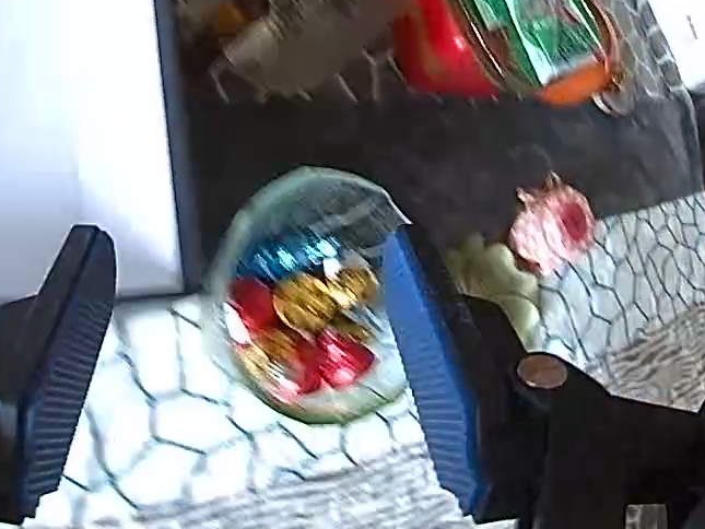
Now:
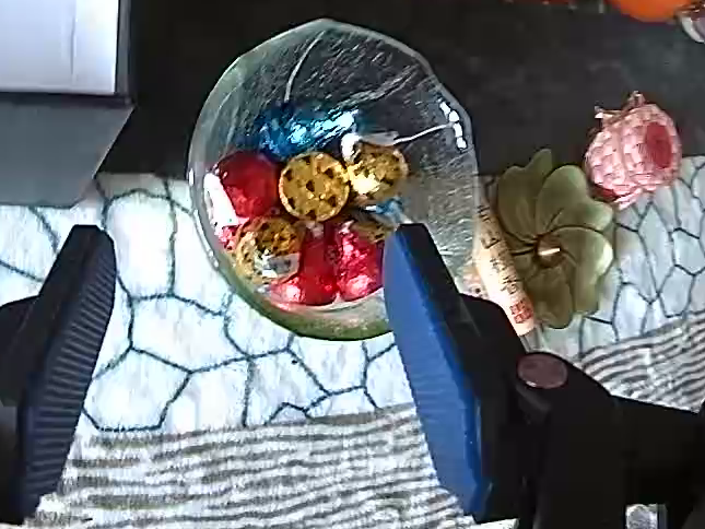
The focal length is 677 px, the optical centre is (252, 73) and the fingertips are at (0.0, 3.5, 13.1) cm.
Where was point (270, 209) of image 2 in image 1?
[271, 325]
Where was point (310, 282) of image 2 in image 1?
[305, 377]
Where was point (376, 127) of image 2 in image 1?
[347, 245]
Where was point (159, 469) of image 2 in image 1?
out of view
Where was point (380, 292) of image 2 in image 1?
[360, 383]
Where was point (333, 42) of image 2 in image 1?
[315, 187]
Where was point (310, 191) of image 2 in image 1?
[301, 307]
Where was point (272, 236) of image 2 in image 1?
[276, 347]
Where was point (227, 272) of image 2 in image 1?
[234, 373]
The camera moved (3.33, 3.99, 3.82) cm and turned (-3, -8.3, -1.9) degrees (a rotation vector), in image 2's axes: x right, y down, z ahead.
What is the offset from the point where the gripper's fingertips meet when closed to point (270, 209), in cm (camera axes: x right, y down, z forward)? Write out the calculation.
Match in image 1: (271, 325)
Lens distortion: small
Without the rotation = (271, 325) rotated by (3, 8.3, 1.9) degrees = (361, 291)
Disparity in x = 361 − 270 = 91 px
Pixels from centre = 361 − 252 = 109 px
Depth = (focal length × move right − pixels from centre × move ahead) / disparity = (677 × 3.33 − 109 × 3.82) / 91 = (2254.41 − 416.38) / 91 = 1838.03 / 91 = 20.2 cm
Right of the camera = (x − centre x) × depth / focal length = (270 − 252) × 20.2 / 677 = 0.5 cm
Down from the camera = (y − centre y) × depth / focal length = (209 − 73) × 20.2 / 677 = 4.1 cm
Offset = (right, down, depth) − fingertips = (0.5, 4.1, 20.2) − (0.0, 3.5, 13.1) = (0.5, 0.6, 7.1) cm
Between the fingers? no
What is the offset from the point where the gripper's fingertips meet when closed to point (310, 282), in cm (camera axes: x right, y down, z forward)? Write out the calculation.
Match in image 1: (305, 377)
Lens distortion: noticeable, but triangulation still works here
Without the rotation = (305, 377) rotated by (3, 8.3, 1.9) degrees = (394, 344)
Disparity in x = 394 − 310 = 84 px
Pixels from centre = 394 − 252 = 142 px
Depth = (focal length × move right − pixels from centre × move ahead) / disparity = (677 × 3.33 − 142 × 3.82) / 84 = (2254.41 − 542.44) / 84 = 1711.97 / 84 = 20.4 cm
Right of the camera ≈ 1.8 cm
Down from the camera ≈ 6.5 cm
Offset = (right, down, depth) − fingertips = (1.8, 6.5, 20.4) − (0.0, 3.5, 13.1) = (1.8, 3.0, 7.3) cm
Between the fingers? no
